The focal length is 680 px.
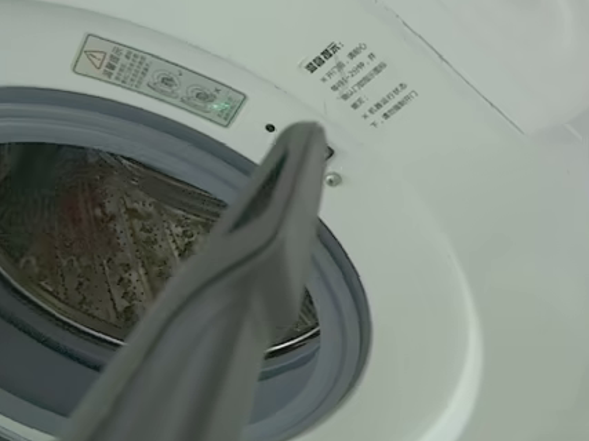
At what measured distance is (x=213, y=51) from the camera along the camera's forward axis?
32.2cm

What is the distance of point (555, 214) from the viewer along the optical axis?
0.35 m

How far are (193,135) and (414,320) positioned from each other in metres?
0.18

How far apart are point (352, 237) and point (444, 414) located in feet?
0.58

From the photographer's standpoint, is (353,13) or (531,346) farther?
(531,346)

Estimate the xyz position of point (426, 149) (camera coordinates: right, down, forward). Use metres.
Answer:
(0.064, -0.034, 0.334)

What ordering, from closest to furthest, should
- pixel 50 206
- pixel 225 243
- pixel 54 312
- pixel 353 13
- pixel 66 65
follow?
pixel 225 243
pixel 353 13
pixel 66 65
pixel 54 312
pixel 50 206

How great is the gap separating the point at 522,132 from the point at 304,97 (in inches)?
4.21

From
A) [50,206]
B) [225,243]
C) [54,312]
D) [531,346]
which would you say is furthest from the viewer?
[50,206]

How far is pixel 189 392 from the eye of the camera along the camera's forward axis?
0.256ft

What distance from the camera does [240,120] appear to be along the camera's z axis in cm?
37.2

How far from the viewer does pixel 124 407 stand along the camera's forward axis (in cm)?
7.5

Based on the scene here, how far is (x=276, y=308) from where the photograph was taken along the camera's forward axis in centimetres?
9.5

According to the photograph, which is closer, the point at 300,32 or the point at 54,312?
the point at 300,32

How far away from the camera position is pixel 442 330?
0.45 m

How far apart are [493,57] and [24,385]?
0.45 metres

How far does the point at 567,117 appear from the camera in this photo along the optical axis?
38.6 centimetres

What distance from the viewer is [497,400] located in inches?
18.18

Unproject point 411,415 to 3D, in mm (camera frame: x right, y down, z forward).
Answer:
(87, 142, 524)

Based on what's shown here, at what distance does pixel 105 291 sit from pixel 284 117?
19.64 inches

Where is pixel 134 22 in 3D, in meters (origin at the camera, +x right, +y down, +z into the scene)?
(-0.072, -0.090, 0.322)

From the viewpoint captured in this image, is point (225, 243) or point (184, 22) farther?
point (184, 22)

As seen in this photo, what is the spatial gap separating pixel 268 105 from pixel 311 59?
5.3 cm
